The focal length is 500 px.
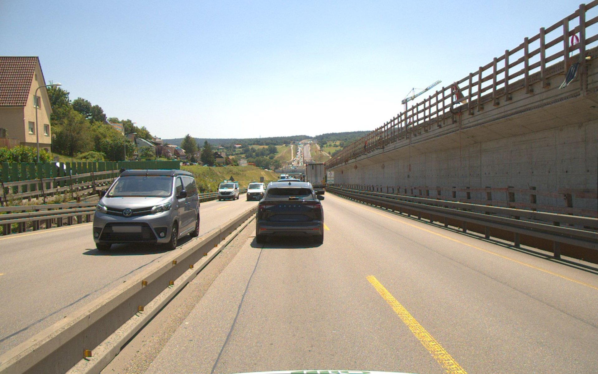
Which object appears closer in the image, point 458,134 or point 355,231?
point 355,231

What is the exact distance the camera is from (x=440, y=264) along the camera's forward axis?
996 cm

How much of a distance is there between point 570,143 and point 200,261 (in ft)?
44.0

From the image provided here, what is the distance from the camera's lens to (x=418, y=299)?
691cm

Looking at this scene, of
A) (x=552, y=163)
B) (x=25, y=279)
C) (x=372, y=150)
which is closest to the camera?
(x=25, y=279)

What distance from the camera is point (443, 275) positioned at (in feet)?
28.6

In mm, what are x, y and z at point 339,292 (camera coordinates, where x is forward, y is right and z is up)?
(7385, 520, -1520)

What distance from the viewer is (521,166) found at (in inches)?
798

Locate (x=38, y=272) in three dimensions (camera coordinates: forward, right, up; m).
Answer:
(9.09, -4.80, -1.52)

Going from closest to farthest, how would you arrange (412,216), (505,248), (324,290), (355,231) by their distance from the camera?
(324,290), (505,248), (355,231), (412,216)

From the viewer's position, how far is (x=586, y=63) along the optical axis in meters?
13.8

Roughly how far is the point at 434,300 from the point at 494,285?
1.65 metres

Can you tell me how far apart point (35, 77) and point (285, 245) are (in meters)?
50.6

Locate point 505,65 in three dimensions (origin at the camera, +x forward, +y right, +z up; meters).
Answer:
(18.61, 7.46, 4.17)

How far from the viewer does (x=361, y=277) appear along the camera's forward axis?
8485mm

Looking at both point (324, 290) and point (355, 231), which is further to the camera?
point (355, 231)

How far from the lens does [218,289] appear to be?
750 cm

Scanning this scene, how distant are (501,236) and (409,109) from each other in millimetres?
18714

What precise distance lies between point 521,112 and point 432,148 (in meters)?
13.7

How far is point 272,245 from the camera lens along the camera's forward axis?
12.9 meters

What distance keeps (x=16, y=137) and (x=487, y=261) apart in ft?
168

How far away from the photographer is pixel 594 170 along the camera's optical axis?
15491 millimetres

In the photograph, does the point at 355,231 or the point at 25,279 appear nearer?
the point at 25,279
